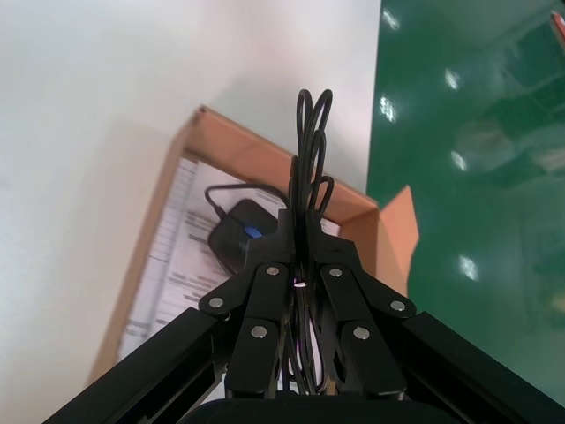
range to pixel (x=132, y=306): 0.227 meters.
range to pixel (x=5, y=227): 0.211 meters.
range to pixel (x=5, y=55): 0.237 meters.
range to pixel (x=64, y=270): 0.219 meters.
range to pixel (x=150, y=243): 0.242 meters.
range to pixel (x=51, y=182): 0.229 meters.
